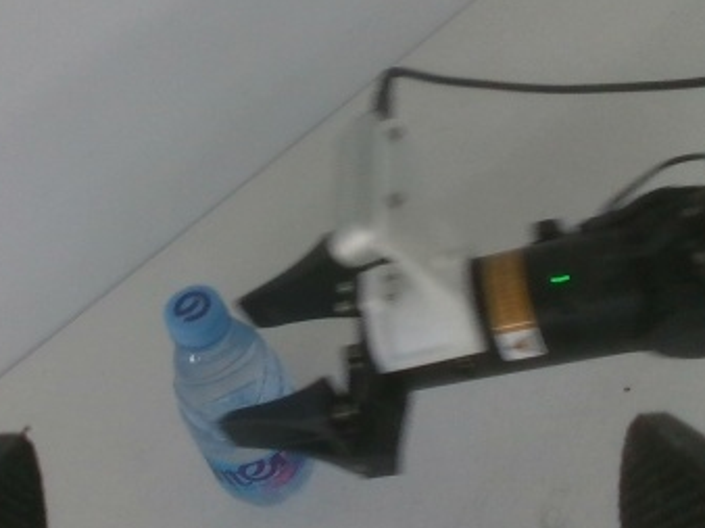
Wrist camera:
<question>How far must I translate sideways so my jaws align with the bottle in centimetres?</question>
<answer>4.2 left</answer>
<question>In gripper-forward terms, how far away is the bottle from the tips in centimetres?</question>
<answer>33.1</answer>
